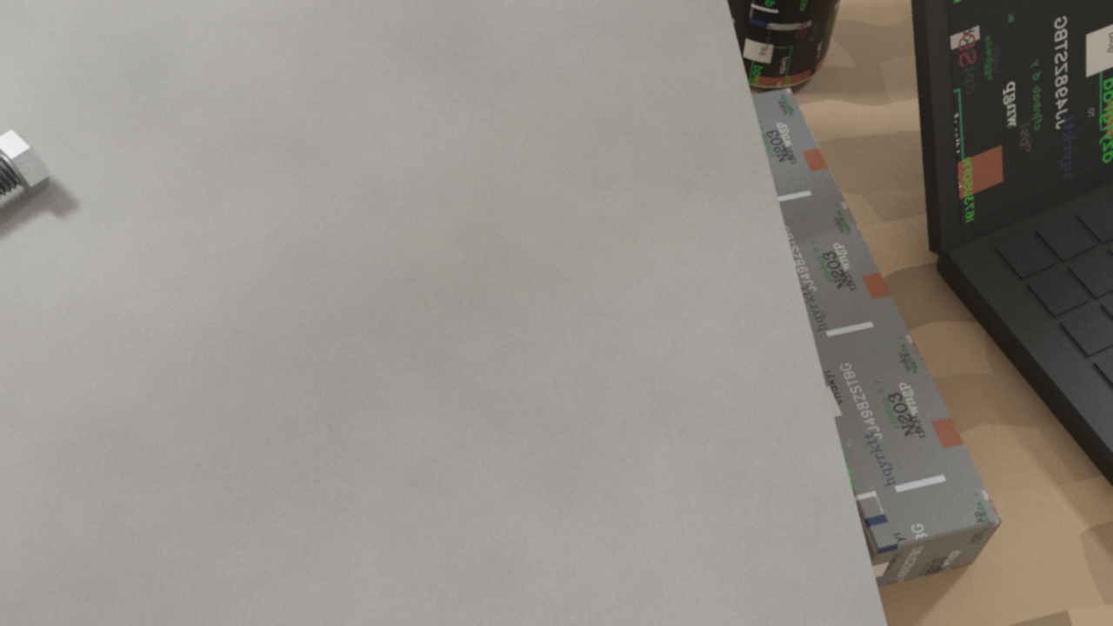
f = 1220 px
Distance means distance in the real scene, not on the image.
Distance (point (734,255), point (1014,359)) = 231 mm.
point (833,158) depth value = 508 mm.
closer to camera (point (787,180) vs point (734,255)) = Point (734,255).
